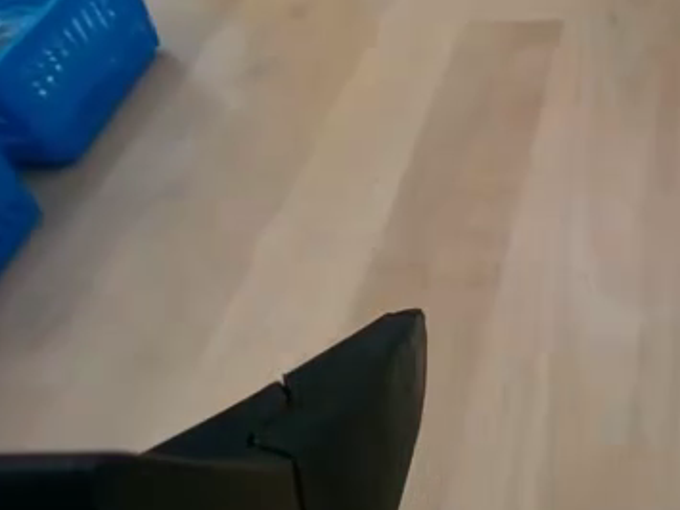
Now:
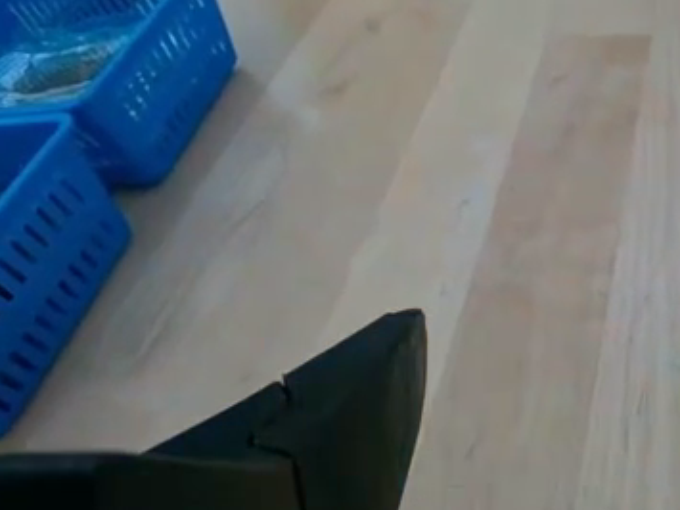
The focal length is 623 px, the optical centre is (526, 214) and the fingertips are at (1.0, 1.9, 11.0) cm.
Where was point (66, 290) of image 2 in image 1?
out of view
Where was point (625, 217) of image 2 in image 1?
[524, 194]
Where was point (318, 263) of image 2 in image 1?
[225, 244]
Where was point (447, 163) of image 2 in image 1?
[358, 146]
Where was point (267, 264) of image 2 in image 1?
[174, 244]
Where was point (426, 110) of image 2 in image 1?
[342, 93]
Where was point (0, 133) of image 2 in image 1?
out of view
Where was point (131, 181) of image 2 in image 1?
[40, 159]
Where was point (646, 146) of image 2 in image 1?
[550, 127]
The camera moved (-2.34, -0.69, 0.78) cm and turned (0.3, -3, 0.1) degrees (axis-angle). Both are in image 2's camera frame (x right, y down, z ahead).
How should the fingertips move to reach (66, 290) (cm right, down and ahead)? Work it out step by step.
In image 1: out of view, so can't triangulate
Depth by eye ~ 22.5 cm
Right of the camera ~ -16.9 cm
Down from the camera ~ 2.8 cm
Offset = (right, down, depth) - fingertips = (-16.9, 2.8, 22.5) - (1.0, 1.9, 11.0) = (-17.9, 0.9, 11.5) cm
Would the fingertips close on that exact spot? no
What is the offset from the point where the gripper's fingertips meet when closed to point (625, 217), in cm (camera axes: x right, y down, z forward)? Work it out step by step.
In image 1: (524, 194)
Lens distortion: small
Corrected for the turn = (524, 194) rotated by (-0.3, 3, -0.1) degrees = (557, 197)
Disparity in x = 557 - 625 = -68 px
Pixels from centre = 557 - 526 = 31 px
Depth = (focal length * move right - pixels from centre * move ahead) / disparity = (623 * (-2.34) - 31 * 0.78) / (-68) = (-1457.82 - 24.18) / (-68) = -1482 / (-68) = 21.8 cm
Right of the camera = (x - centre x) * depth / focal length = (625 - 526) * 21.8 / 623 = 3.5 cm
Down from the camera = (y - centre y) * depth / focal length = (217 - 214) * 21.8 / 623 = 0.1 cm
Offset = (right, down, depth) - fingertips = (3.5, 0.1, 21.8) - (1.0, 1.9, 11.0) = (2.5, -1.8, 10.8) cm
Would the fingertips close on that exact spot? no
